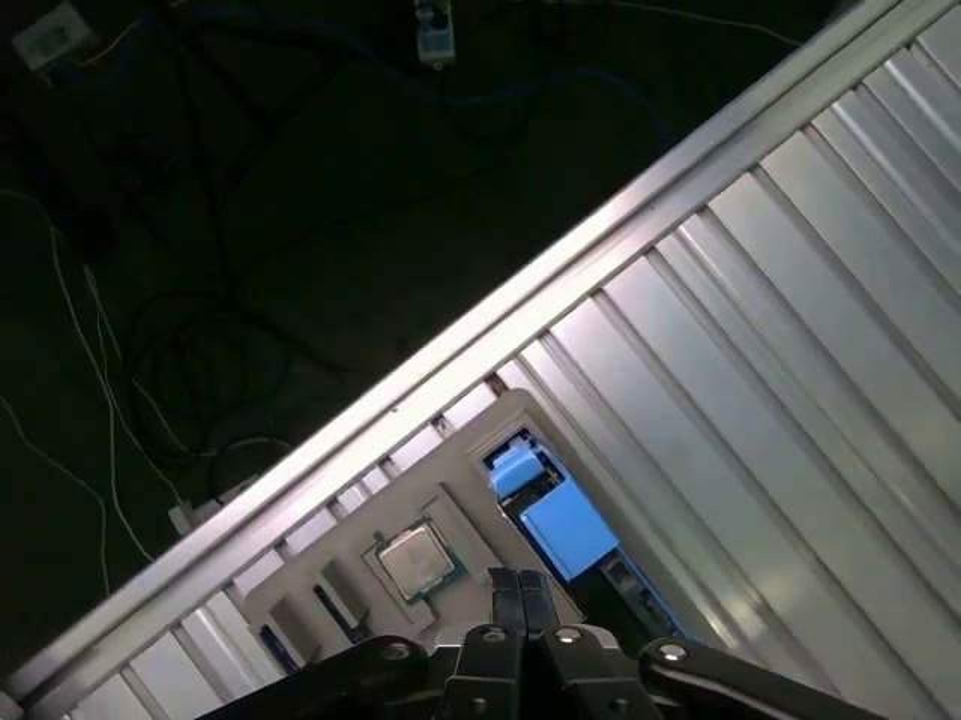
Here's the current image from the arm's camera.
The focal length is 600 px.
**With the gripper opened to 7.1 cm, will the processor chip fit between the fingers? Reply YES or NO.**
YES

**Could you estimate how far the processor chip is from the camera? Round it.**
33 cm

